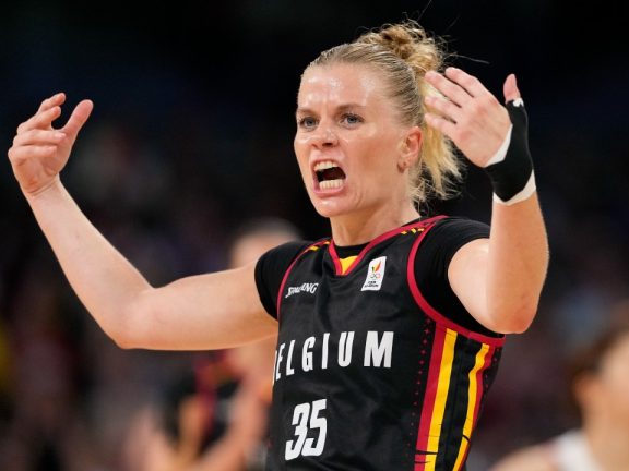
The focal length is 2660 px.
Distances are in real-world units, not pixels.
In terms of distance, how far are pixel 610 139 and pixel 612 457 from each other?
37.6ft

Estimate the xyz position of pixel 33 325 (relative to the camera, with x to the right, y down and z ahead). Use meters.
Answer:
(-1.94, 0.62, 18.34)

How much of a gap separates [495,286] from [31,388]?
41.1ft

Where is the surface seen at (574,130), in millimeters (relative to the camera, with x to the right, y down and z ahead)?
(2308, -934, 23563)

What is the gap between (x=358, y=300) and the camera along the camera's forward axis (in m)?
6.71

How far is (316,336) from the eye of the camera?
6773mm

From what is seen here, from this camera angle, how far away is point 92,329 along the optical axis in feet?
61.5

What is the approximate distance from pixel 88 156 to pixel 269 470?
13479mm

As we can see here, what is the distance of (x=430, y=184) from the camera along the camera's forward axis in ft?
26.1

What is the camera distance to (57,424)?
17827 millimetres

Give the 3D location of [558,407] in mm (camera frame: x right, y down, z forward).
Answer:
(1702, 1200, 18548)

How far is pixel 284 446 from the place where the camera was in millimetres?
6797

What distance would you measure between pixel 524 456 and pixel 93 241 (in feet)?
14.4

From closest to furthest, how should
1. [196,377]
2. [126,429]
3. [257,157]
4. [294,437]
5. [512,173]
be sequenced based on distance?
1. [512,173]
2. [294,437]
3. [196,377]
4. [126,429]
5. [257,157]

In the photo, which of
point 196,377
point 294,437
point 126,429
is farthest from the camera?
point 126,429

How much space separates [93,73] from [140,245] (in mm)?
2946

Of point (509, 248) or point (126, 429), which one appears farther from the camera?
point (126, 429)

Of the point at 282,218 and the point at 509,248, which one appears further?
the point at 282,218

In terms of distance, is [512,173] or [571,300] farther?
[571,300]

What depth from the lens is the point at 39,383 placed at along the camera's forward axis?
712 inches

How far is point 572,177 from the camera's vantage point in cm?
2199

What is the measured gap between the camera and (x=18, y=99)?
68.7 ft

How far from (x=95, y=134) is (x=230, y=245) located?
154 centimetres
